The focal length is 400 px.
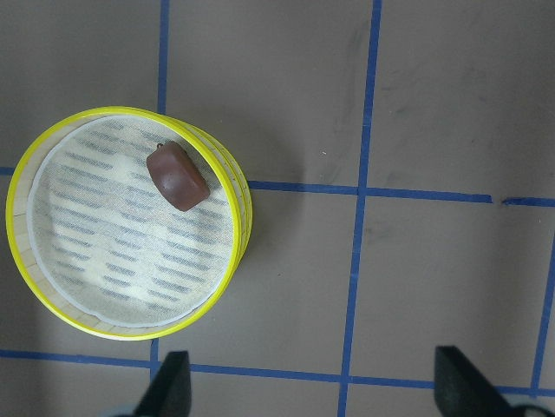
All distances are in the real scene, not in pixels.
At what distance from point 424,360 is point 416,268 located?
11.9cm

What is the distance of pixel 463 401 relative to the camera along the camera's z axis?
0.12 m

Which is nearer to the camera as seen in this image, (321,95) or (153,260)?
(153,260)

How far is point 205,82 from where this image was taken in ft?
1.54

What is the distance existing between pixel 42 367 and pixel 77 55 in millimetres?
398

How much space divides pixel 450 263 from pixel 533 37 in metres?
0.27

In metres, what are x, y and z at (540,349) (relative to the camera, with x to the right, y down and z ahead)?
(0.319, 0.178, 0.493)

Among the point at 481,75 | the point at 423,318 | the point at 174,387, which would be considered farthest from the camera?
the point at 423,318

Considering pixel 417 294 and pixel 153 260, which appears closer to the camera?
pixel 153 260

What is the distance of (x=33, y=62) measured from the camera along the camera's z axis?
47.4cm

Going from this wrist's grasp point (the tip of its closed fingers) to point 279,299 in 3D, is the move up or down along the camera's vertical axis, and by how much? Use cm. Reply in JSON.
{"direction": "down", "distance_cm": 5.6}

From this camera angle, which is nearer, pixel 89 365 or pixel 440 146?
pixel 440 146

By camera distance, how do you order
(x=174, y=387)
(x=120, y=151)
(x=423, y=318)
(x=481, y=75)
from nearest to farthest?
(x=174, y=387) < (x=120, y=151) < (x=481, y=75) < (x=423, y=318)

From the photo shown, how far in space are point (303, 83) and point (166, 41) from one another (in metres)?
0.17

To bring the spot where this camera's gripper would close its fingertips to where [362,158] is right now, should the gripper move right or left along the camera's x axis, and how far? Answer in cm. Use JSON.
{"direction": "right", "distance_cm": 8.3}

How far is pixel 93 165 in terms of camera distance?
1.309ft

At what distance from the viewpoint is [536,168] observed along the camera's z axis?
46.6 cm

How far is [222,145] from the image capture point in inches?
18.18

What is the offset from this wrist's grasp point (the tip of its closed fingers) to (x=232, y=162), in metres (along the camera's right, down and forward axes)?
(-0.065, -0.107, 0.279)

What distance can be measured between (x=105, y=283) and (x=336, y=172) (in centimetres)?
28.1

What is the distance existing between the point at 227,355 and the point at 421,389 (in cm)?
24.9

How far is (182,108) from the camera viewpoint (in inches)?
18.64

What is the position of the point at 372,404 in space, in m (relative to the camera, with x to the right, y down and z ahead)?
(0.114, 0.253, 0.510)

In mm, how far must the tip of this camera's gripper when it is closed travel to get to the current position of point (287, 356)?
370

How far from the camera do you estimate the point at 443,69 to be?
17.98 inches

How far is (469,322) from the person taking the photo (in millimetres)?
492

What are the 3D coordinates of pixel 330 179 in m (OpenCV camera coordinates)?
(0.057, -0.031, 0.477)
